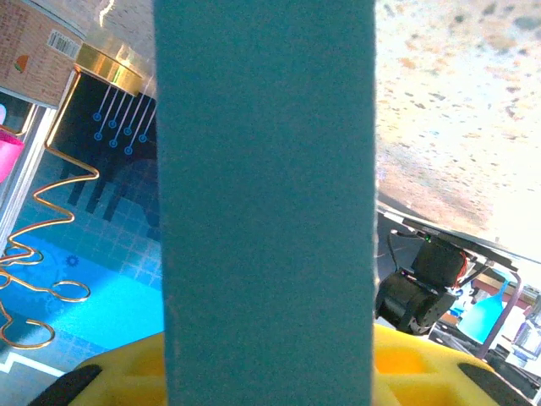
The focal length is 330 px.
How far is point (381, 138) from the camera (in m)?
0.136
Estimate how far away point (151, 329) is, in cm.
81.3
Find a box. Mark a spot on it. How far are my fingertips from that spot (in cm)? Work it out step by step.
Where the fingertips would meet: pixel (276, 329), depth ≈ 9.3 cm
Box: pixel (267, 194), depth ≈ 4.3 cm
Ahead = object depth - fingertip depth = 4.3 - 9.3 = -5.0 cm
Right of the fingertips ≈ -0.2 cm
Down from the fingertips ≈ -3.6 cm
Distance = √(ahead² + right² + down²) = √((-5.0)² + (-0.2)² + (-3.6)²) = 6.2 cm
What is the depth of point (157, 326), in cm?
81.3
